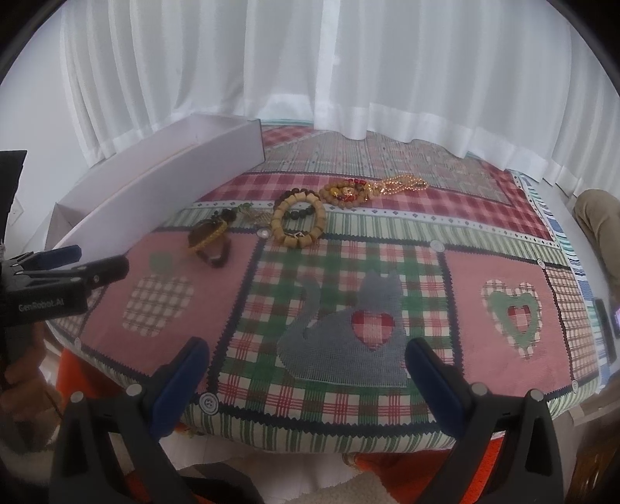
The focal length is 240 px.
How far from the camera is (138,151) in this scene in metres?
0.45

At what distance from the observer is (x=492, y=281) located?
256 millimetres

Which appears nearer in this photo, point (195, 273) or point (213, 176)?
point (195, 273)

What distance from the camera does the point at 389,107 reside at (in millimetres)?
477

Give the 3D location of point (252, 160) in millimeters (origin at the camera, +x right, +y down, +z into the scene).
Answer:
(-108, -213, 435)

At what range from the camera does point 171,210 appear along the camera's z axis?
1.177 ft

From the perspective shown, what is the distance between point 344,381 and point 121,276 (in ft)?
0.67

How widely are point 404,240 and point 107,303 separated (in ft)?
1.44

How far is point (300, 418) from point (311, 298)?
0.418 feet

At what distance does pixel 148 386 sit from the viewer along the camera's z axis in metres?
0.06

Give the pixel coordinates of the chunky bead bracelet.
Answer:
[298, 225]

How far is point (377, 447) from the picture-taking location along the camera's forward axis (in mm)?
156

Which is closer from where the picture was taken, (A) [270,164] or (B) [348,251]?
(B) [348,251]

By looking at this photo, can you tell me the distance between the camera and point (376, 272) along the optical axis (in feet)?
0.91

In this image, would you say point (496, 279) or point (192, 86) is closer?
point (496, 279)

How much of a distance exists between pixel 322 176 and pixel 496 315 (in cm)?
36.2

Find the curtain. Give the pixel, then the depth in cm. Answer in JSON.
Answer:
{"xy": [349, 66], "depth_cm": 39.9}

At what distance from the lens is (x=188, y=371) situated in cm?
8.5

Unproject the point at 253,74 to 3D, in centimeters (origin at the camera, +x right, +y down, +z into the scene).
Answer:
(-14.7, -53.7, 48.9)
